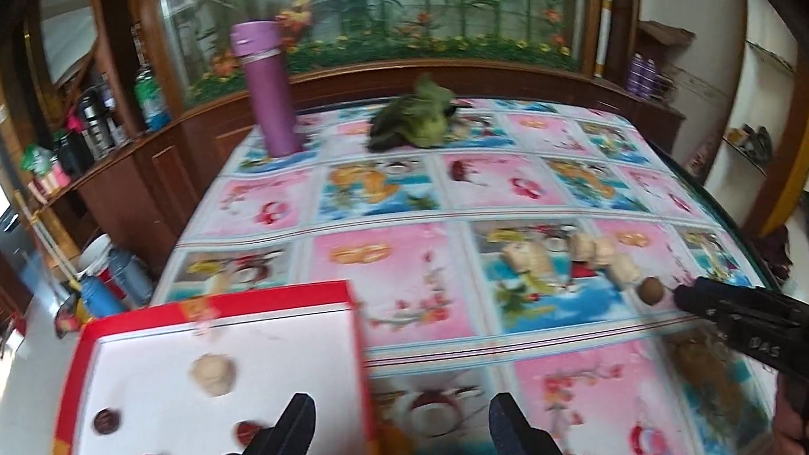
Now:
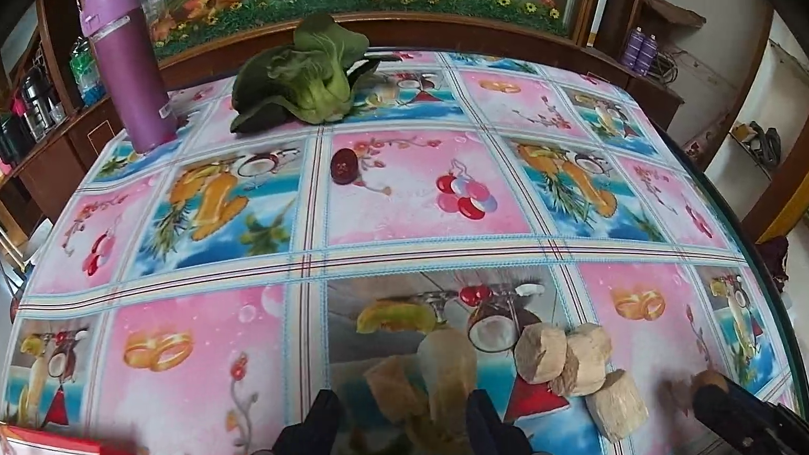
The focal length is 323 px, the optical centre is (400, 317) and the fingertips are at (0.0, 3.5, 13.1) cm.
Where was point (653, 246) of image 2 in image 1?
[641, 213]
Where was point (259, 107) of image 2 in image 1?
[392, 133]
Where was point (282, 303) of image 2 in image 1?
[447, 229]
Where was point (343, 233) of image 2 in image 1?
[468, 202]
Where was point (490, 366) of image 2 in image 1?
[557, 257]
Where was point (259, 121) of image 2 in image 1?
[386, 143]
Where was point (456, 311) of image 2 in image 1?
[535, 235]
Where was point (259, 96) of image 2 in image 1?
[390, 126]
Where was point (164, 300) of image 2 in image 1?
[360, 230]
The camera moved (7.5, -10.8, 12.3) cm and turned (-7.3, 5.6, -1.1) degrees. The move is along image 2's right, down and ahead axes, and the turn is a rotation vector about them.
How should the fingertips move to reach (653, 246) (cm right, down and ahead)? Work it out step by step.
Match in image 1: (641, 213)
Lens distortion: too large to triangulate
Estimated depth: about 19.2 cm
Right of the camera: about 19.9 cm
Down from the camera: about -5.7 cm
From the fingertips = (right, down, depth) - fingertips = (19.9, -5.7, 19.2) - (0.0, 3.5, 13.1) = (19.9, -9.2, 6.1) cm
Is that point where the fingertips would close? no
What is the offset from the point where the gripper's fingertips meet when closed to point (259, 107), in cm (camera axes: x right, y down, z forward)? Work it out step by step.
Match in image 1: (392, 133)
Lens distortion: too large to triangulate
Estimated depth: about 20.5 cm
Right of the camera: about -11.6 cm
Down from the camera: about -17.3 cm
From the fingertips = (right, down, depth) - fingertips = (-11.6, -17.3, 20.5) - (0.0, 3.5, 13.1) = (-11.6, -20.8, 7.4) cm
Is that point where the fingertips would close? no
